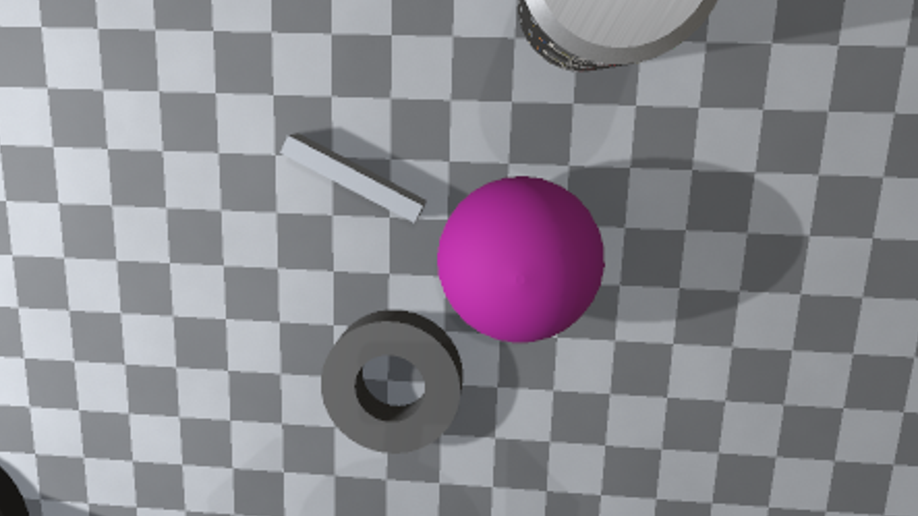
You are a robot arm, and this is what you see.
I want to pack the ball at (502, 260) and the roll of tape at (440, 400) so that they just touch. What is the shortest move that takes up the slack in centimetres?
2.2
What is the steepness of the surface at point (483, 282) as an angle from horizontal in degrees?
25
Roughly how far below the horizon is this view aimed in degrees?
77
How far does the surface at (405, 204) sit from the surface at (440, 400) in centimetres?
8.9
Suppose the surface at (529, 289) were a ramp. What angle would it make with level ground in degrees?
9
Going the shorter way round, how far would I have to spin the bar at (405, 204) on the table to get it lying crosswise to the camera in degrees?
27
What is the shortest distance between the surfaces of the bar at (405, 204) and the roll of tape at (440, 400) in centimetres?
4.4
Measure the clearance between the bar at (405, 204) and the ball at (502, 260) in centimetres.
1.5
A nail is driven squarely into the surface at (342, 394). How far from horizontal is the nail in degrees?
89
